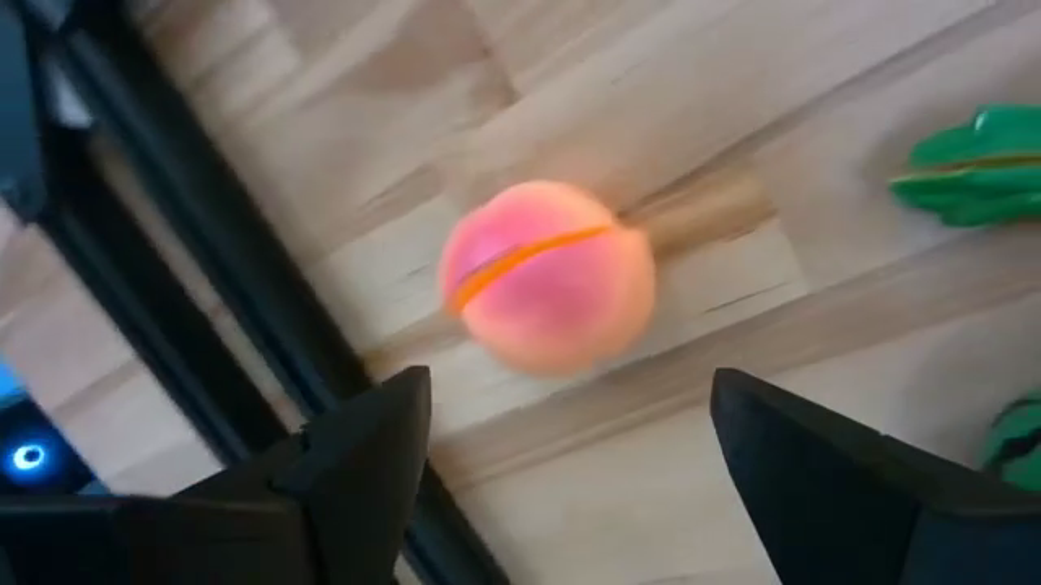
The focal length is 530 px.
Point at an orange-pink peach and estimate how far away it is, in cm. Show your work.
Position in the image: (547, 267)
Edge pixels: (465, 217), (633, 340)
Size in pixels = √((633 - 465)² + (340 - 217)²) = 208 px
Actual size ≈ 5.4 cm
Distance = focal length × actual size / size in pixels = 530 × 5.4 / 208 = 13.8 cm
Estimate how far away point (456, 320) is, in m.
0.187
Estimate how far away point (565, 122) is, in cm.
15.2
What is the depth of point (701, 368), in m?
0.168
